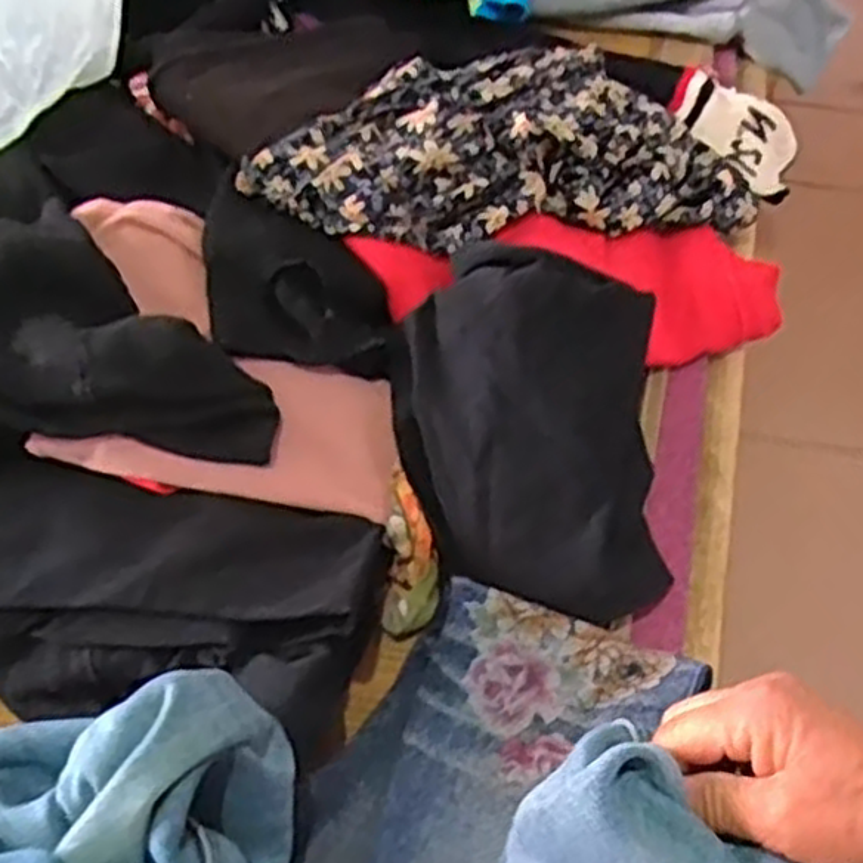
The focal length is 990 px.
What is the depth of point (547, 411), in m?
0.602
